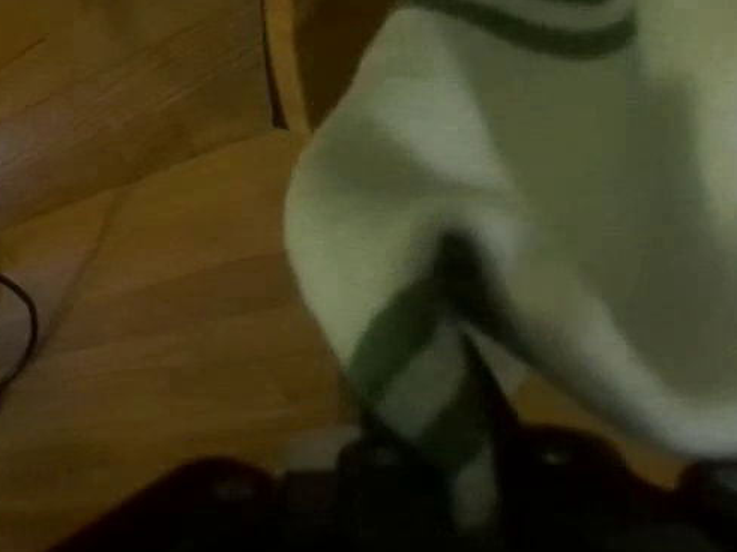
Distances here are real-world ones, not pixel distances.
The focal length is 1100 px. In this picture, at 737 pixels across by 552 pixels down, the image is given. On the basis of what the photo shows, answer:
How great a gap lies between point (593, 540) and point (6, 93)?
1.174 m

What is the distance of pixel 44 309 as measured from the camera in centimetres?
133.4

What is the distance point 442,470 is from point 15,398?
4.694 feet

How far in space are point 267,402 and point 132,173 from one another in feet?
0.959

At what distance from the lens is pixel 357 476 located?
0.125 m

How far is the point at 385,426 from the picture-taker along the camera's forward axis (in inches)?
5.19

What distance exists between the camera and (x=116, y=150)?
1135 millimetres

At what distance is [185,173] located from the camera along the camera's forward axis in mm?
1100

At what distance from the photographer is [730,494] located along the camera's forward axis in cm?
12.5

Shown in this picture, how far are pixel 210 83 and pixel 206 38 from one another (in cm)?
4.4

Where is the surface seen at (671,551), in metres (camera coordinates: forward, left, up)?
(0.105, -0.027, -0.025)

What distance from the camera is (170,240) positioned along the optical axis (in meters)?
1.158

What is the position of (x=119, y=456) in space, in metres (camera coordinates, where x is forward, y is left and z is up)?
(1.410, 0.326, -0.237)

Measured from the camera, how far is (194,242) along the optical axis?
3.739 ft

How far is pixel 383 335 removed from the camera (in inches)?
5.35

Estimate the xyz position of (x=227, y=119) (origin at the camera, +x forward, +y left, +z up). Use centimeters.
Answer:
(103.8, 13.5, 15.0)
